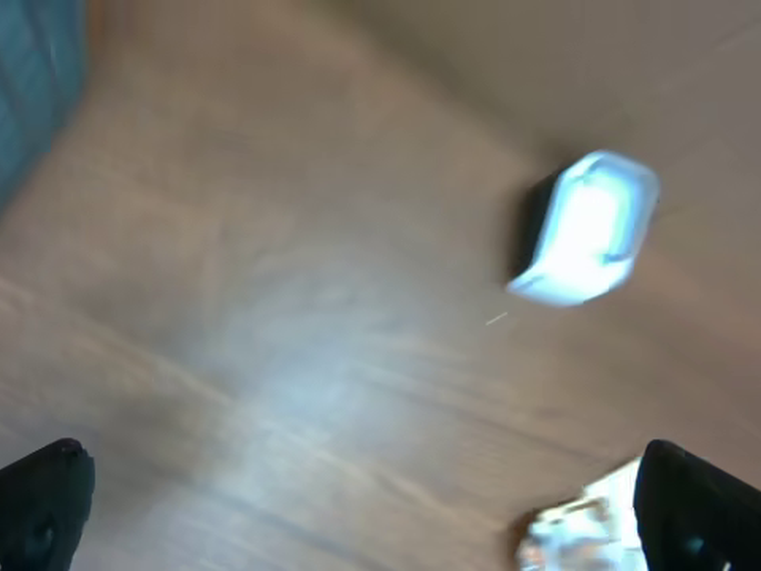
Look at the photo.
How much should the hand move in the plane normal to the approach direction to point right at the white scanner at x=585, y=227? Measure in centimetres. right: 21.1 centimetres, down: 8.9 centimetres
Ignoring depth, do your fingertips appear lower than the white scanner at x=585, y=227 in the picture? yes
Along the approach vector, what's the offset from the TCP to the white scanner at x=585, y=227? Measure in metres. ~0.383 metres
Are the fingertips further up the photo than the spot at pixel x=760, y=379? no
